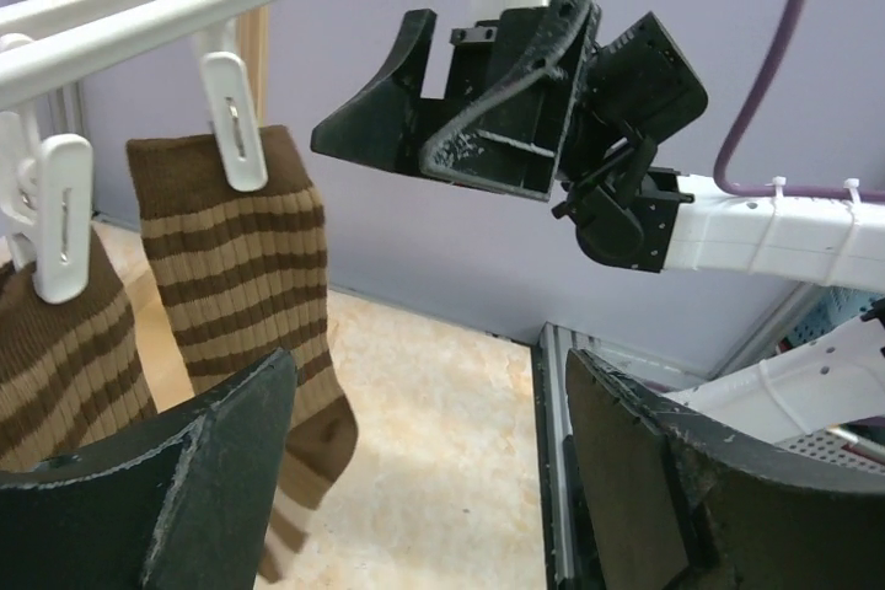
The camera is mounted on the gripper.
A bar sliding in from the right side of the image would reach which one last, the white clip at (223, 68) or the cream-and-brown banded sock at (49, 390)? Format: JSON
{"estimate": "the cream-and-brown banded sock"}
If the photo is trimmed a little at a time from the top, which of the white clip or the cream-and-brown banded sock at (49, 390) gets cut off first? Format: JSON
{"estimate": "the white clip"}
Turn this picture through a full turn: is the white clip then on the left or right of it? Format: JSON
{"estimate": "left"}
